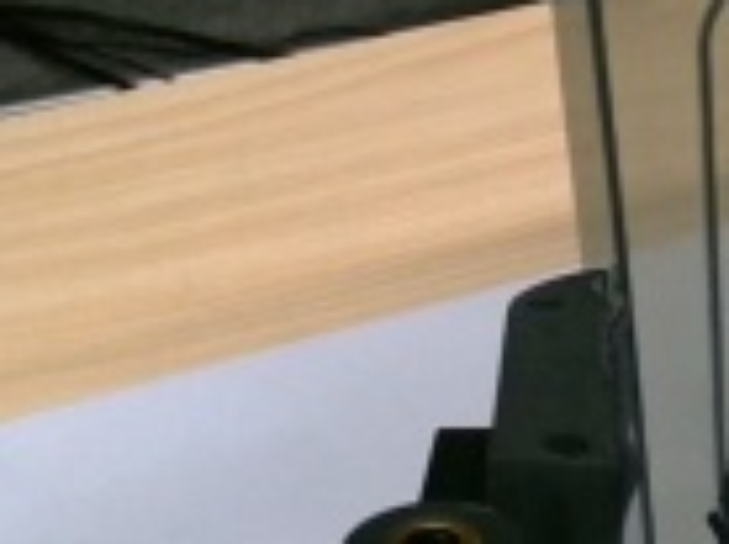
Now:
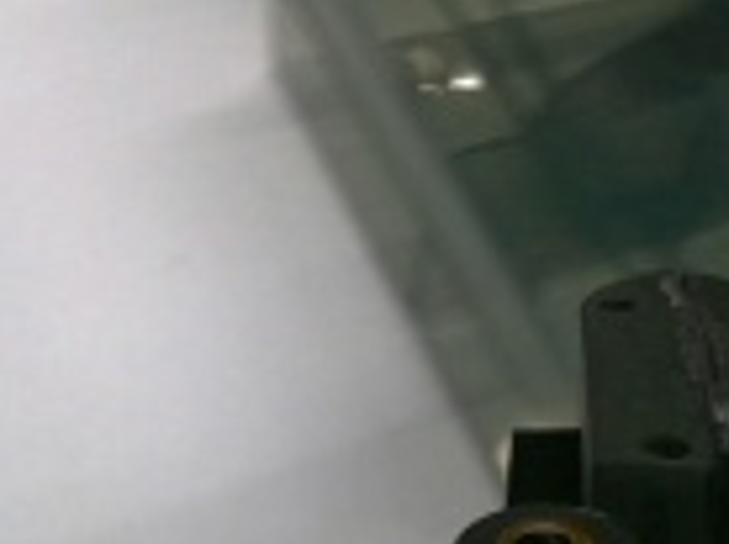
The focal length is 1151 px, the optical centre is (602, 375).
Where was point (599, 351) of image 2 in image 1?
on the gripper
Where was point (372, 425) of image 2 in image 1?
out of view
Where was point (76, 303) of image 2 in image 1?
out of view
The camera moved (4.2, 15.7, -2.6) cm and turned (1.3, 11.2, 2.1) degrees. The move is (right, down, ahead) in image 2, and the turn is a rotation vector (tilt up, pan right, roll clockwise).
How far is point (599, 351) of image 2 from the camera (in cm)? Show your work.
Same point in image 1: it moves with the camera, so can't triangulate
Depth ≈ 10.3 cm
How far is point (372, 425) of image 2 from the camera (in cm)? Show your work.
Same point in image 1: out of view, so can't triangulate
Depth ≈ 17.4 cm
